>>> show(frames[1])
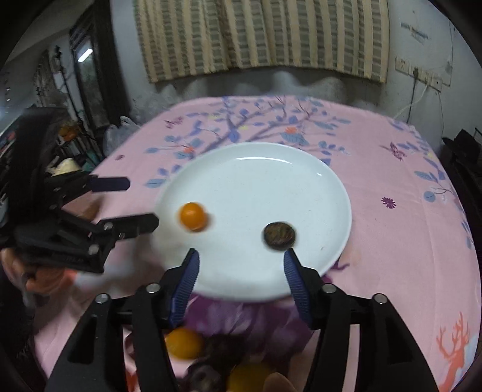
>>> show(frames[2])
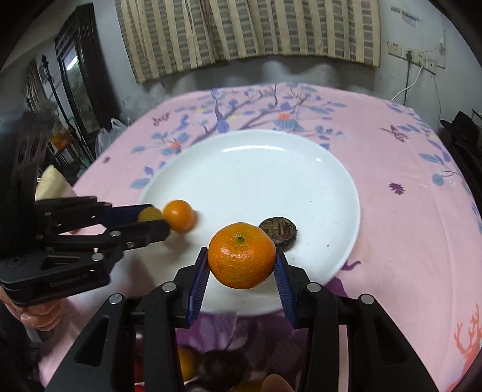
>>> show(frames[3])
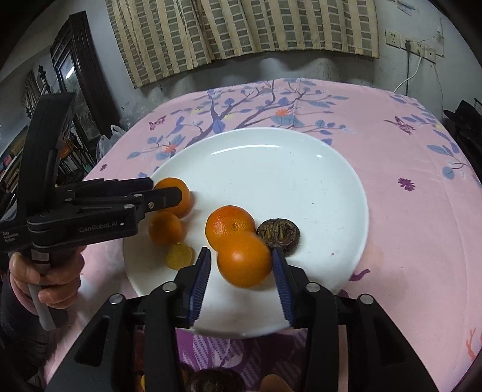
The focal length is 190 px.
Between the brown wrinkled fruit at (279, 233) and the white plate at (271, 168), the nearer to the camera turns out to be the brown wrinkled fruit.
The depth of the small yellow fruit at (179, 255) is 159 mm.
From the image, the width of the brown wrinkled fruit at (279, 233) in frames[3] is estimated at 37 mm.
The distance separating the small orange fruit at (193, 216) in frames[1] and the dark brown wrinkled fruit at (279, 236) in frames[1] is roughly 102 mm.
